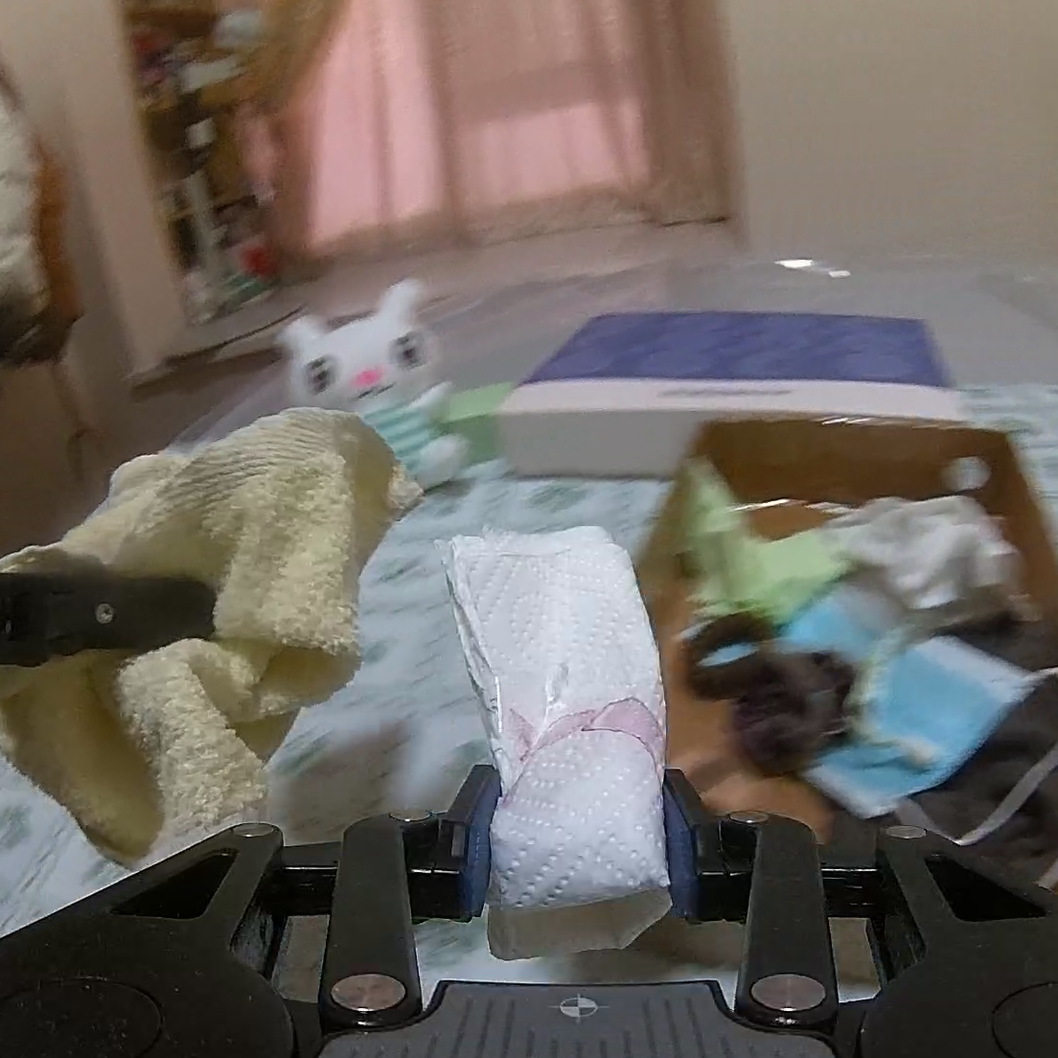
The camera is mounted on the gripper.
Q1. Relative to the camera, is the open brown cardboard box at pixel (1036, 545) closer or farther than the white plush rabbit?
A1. closer

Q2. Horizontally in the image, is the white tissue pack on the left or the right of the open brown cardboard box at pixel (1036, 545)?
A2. left

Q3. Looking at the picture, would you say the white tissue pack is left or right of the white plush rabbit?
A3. right

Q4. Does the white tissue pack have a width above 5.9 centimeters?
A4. nope

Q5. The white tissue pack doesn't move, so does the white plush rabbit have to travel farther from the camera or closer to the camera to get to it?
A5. closer

